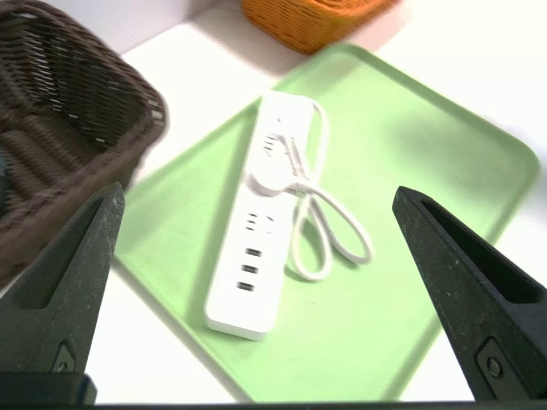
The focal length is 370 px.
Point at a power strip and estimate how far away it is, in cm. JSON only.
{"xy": [245, 288], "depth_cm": 27.0}
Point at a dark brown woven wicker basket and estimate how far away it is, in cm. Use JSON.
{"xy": [70, 110], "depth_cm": 35.1}
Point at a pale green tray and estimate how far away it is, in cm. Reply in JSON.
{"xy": [342, 351], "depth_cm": 28.1}
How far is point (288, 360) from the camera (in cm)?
27.5
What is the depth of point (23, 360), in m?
0.063
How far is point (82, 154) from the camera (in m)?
0.349
